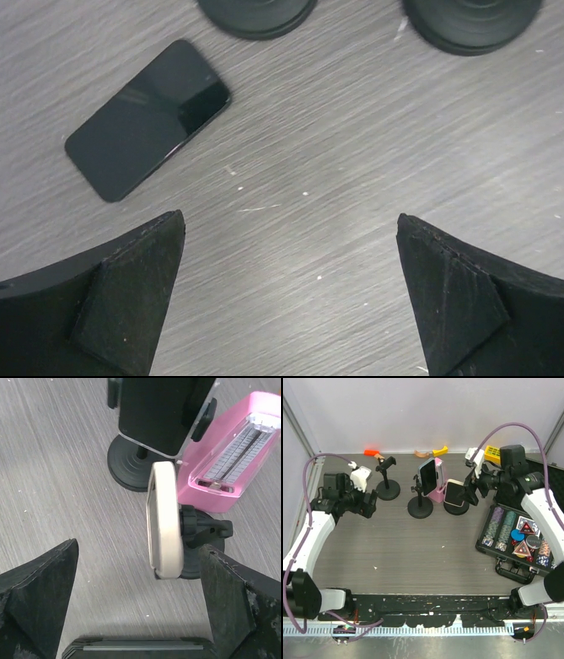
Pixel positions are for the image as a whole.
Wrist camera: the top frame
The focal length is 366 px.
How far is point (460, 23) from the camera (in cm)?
28.4
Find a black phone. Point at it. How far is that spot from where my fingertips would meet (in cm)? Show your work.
Where the fingertips would meet: at (288, 219), depth ≈ 14.9 cm
Black phone: at (149, 119), depth ≈ 31.0 cm
Forward = object depth - fingertip depth = 31.0 - 14.9 = 16.1 cm
Right of the fingertips ≈ -12.2 cm
Down from the fingertips ≈ -6.5 cm
Distance = √(forward² + right² + down²) = √(16.1² + (-12.2)² + (-6.5)²) = 21.2 cm
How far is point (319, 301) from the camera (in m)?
0.314
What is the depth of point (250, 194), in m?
0.315
